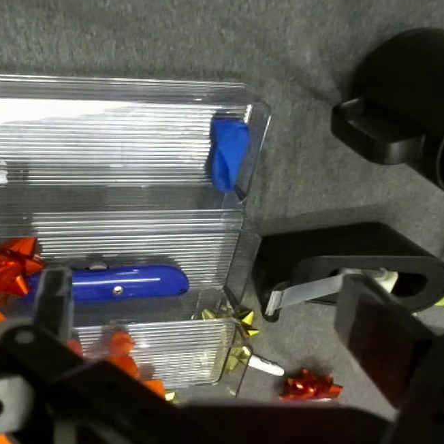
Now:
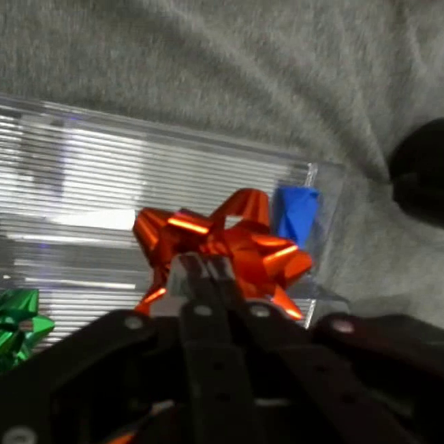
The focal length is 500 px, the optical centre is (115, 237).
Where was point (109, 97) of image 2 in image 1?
[22, 60]
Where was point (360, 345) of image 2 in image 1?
on the gripper
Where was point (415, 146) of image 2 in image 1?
[373, 65]
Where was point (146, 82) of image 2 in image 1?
[55, 42]
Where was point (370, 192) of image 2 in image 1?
[325, 113]
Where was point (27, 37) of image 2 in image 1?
out of view
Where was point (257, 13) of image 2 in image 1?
out of view
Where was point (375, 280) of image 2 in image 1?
[340, 193]
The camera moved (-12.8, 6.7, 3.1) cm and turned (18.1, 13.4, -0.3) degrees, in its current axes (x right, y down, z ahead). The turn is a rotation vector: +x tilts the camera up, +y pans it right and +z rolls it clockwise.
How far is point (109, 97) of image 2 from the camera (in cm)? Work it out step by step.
Match in image 1: (22, 60)
Lens distortion: small
With the camera's turn undone = (22, 60) rotated by (-18.1, -13.4, 0.3) degrees = (-97, 218)
Shift in x = -97 - 109 = -206 px
Pixels from centre = -97 - 115 = -212 px
Depth = (focal length · move right - pixels from centre · move ahead) / shift = (500 · (-12.8) - (-212) · 3.1) / (-206) = (-6400 - (-657.2)) / (-206) = -5742.8 / (-206) = 27.9 cm
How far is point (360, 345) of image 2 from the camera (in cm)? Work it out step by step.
Match in image 1: it moves with the camera, so can't triangulate
Depth ≈ 11.3 cm
